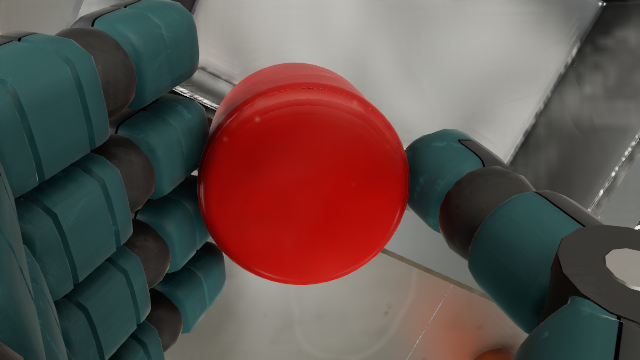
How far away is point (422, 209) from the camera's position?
15.9 cm

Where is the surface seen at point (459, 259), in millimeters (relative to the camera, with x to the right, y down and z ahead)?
(75, 43, 288)

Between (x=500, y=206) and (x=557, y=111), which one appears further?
(x=557, y=111)

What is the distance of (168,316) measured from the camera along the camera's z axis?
16.8 centimetres

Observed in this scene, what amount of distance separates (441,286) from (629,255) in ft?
1.413

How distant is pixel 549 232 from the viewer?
124mm

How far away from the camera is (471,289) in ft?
0.972

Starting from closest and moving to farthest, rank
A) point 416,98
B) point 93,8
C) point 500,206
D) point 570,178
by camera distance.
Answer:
point 500,206 < point 93,8 < point 570,178 < point 416,98

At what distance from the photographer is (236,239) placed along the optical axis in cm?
15.8

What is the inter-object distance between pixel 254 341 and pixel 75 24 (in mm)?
443

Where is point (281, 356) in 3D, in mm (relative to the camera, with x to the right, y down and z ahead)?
(-39, 177, 534)

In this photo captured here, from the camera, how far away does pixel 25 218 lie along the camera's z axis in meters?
0.108

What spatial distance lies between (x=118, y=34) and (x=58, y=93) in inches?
1.04

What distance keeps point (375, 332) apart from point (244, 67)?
1.043ft

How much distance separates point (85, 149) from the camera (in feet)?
0.379

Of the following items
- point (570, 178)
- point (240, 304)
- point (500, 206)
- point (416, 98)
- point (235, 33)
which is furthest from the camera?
point (240, 304)

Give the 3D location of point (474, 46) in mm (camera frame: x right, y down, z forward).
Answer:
(103, -89, 355)

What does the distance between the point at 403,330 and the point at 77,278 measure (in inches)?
18.15

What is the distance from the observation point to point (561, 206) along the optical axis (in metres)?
0.131

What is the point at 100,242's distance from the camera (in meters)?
0.126

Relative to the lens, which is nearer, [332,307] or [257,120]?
[257,120]

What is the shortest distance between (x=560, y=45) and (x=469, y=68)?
6.5cm

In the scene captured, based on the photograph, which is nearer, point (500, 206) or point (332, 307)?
point (500, 206)
